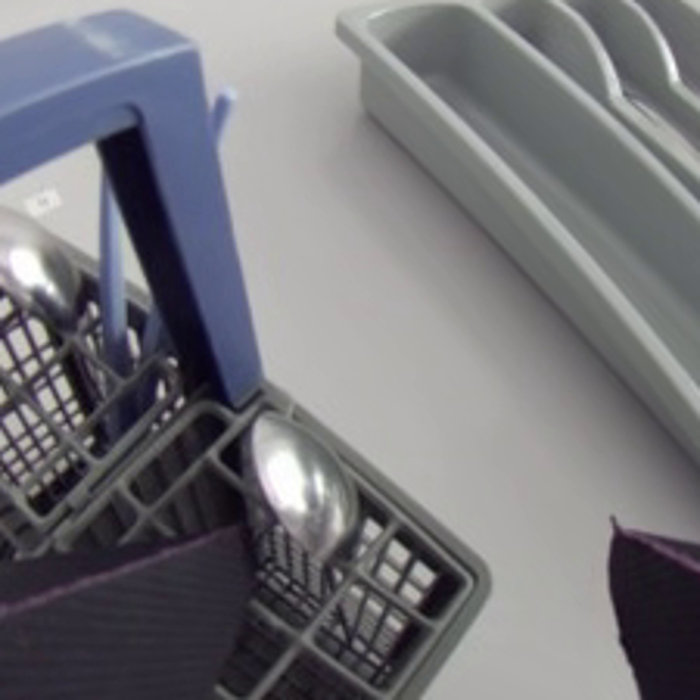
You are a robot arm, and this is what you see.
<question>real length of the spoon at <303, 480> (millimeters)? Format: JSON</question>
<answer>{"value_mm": 29}</answer>
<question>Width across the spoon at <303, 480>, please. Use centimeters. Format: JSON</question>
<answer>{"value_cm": 1.6}</answer>
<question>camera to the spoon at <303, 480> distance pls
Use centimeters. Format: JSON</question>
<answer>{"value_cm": 13.0}</answer>
